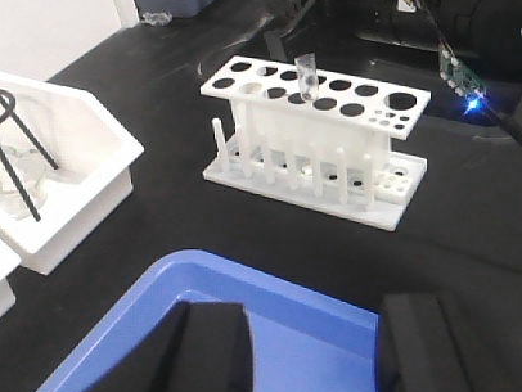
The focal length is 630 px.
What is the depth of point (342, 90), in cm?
60.7
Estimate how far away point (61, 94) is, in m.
0.629
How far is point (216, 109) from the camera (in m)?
0.770
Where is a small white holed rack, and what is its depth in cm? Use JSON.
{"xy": [319, 154], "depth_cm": 59.9}
